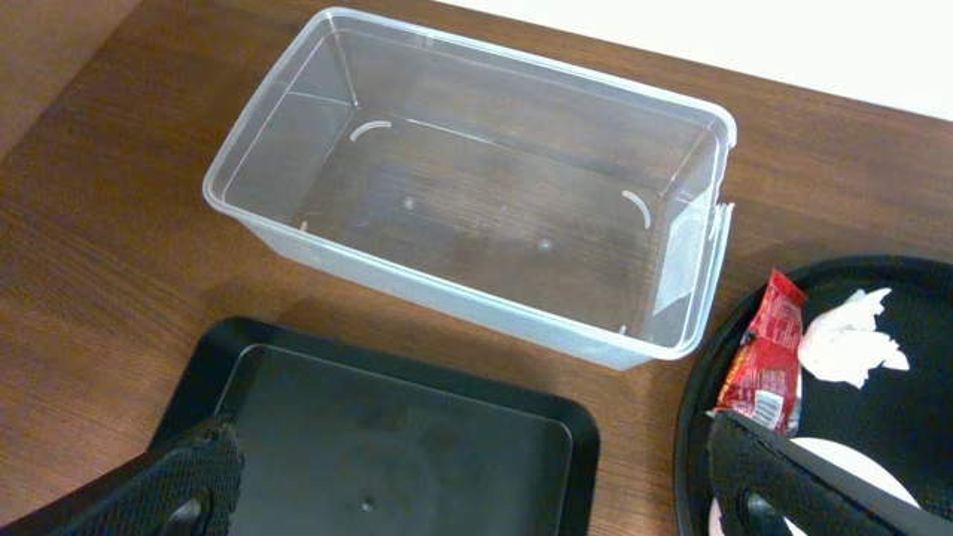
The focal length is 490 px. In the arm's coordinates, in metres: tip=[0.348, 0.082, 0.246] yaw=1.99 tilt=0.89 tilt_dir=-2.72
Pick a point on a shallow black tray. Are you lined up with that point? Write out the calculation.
Shallow black tray: at (398, 445)
Spot straight below the gripper: (476, 476)
Gap right in the image ≈ -0.054 m
Gap up in the image ≈ 0.020 m
Image right, in the arm's axes = (cos(yaw), sin(yaw)) = (cos(1.99), sin(1.99)) = (-0.407, 0.913)
Image up, in the arm's axes = (-sin(yaw), cos(yaw)) = (-0.913, -0.407)
Move = gap right × image right + gap up × image up = -0.054 × (-0.407, 0.913) + 0.020 × (-0.913, -0.407) = (0.004, -0.057) m
Target = tip + move = (0.348, 0.082) + (0.004, -0.057) = (0.352, 0.025) m
Length of the move = √(0.004² + (-0.057)²) = 0.057 m
Lined up (within 0.02 m)? 0.057 ≥ 0.02, so no
